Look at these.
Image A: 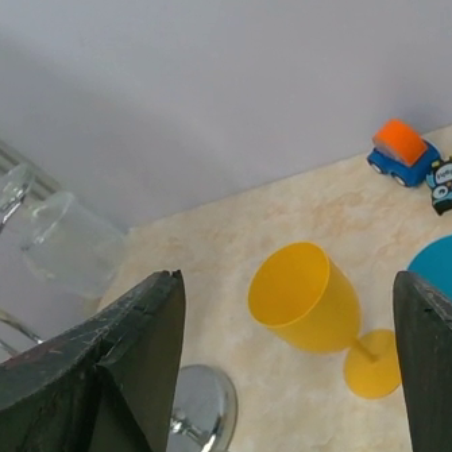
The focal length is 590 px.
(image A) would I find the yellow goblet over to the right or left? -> Right.
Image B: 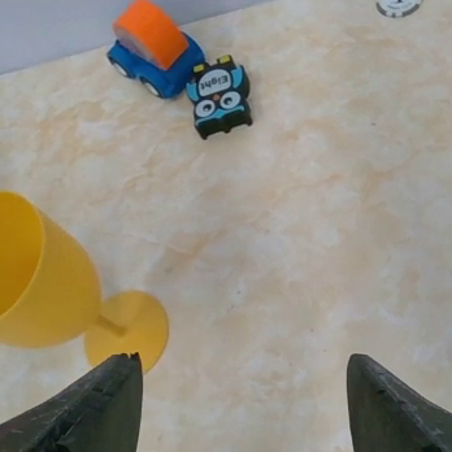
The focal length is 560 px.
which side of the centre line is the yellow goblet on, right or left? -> Left.
